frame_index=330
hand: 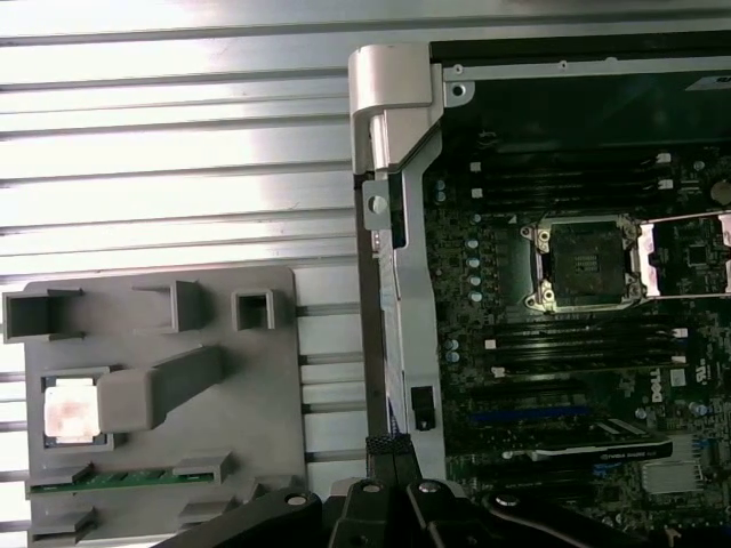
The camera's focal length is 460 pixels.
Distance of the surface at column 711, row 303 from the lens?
35.9 cm.

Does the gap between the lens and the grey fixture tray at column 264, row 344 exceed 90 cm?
No.

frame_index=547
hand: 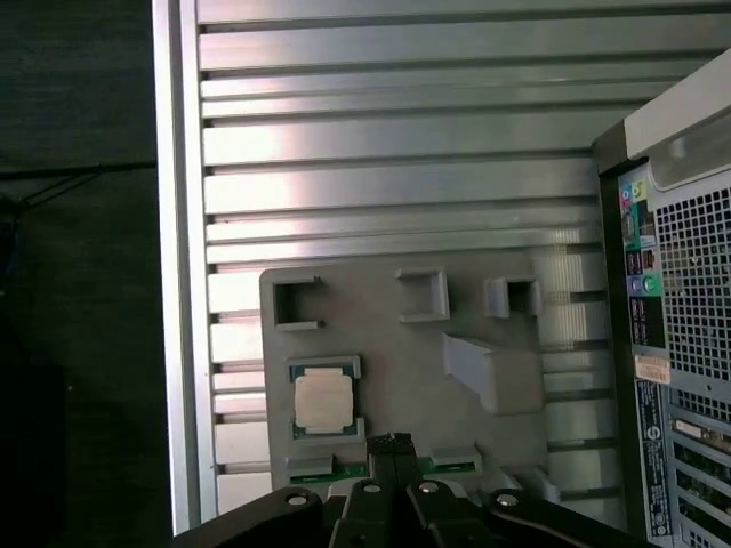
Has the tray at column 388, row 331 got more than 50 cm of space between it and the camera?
No.

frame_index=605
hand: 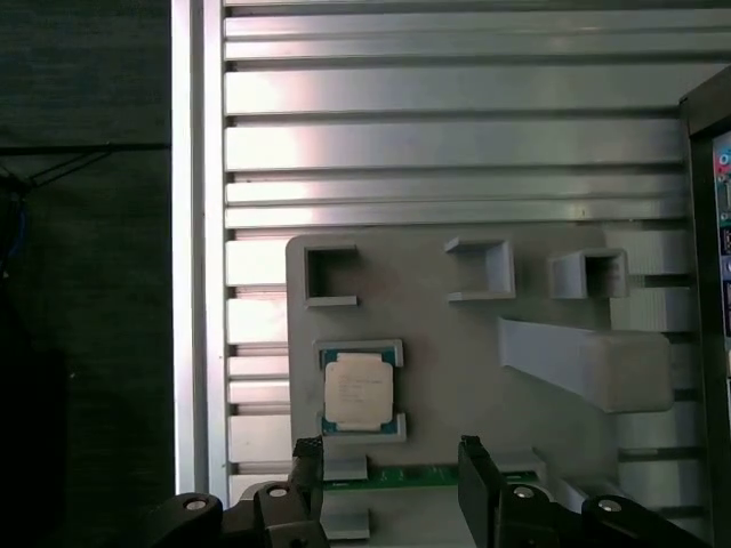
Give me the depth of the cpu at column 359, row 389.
28.6 cm.

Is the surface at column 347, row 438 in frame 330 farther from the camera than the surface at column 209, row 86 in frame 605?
Yes.

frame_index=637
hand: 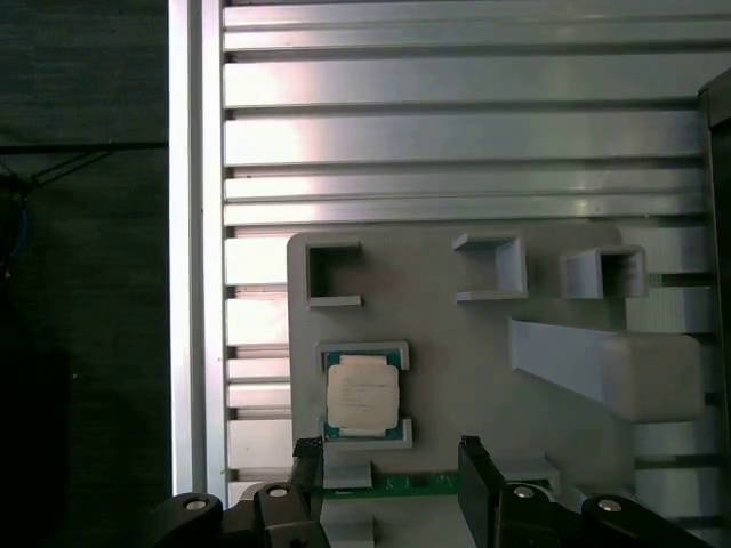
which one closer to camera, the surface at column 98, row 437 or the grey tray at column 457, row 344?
The grey tray at column 457, row 344.

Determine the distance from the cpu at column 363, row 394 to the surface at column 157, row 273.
101.5 cm.

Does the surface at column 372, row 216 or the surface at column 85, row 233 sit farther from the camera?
The surface at column 85, row 233.

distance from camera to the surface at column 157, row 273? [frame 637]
114.0 cm.

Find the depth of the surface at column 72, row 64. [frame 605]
118.8 cm.

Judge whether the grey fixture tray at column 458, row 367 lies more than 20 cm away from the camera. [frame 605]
Yes.

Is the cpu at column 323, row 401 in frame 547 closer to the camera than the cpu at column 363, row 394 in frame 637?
No.

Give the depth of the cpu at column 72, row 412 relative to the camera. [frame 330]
34.5 cm.

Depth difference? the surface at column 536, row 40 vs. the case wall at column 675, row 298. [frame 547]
7.5 cm.

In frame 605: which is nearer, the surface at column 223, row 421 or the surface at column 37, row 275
The surface at column 223, row 421.

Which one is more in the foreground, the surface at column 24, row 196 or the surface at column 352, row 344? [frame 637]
The surface at column 352, row 344.

